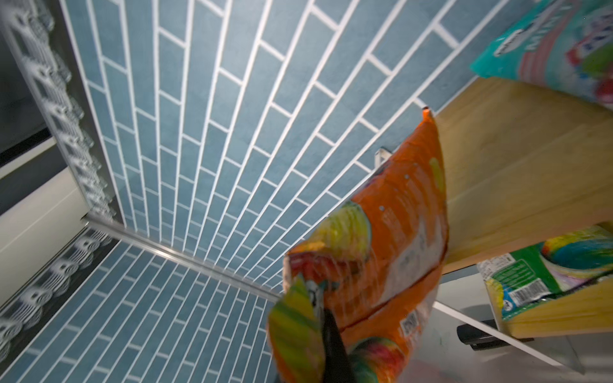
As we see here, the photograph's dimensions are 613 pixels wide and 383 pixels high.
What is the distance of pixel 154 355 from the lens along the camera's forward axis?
26.06 inches

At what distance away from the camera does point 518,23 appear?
0.686 feet

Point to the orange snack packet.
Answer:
(391, 232)

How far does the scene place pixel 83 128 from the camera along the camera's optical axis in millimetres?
452

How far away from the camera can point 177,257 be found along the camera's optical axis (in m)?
0.81

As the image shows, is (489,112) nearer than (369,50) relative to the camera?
Yes

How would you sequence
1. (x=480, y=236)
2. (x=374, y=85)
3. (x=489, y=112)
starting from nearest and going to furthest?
1. (x=480, y=236)
2. (x=489, y=112)
3. (x=374, y=85)

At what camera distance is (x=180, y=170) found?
1.603 ft

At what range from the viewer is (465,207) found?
19.6 centimetres

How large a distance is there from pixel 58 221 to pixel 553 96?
3.439 feet

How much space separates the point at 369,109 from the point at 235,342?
0.85 m

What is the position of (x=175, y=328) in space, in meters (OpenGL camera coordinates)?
(-0.456, -0.401, -0.720)

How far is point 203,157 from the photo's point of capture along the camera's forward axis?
443 millimetres

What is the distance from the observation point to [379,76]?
0.923 feet

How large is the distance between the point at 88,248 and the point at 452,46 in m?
1.06

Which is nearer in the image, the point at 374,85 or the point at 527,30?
the point at 527,30

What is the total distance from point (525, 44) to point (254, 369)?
99.0 cm

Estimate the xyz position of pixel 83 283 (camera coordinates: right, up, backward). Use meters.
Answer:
(-0.703, -0.238, -0.663)
